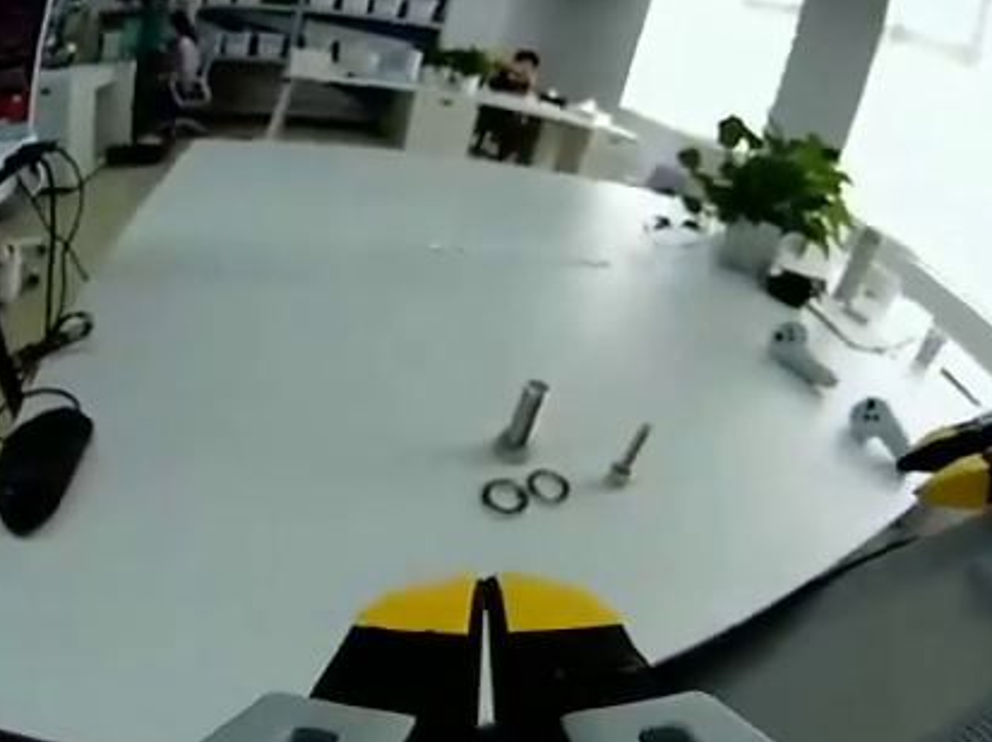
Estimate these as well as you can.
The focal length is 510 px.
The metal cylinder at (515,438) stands 6.4 centimetres high.
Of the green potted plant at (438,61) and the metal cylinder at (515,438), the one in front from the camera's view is the metal cylinder.
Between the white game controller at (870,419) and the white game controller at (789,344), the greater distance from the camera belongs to the white game controller at (789,344).
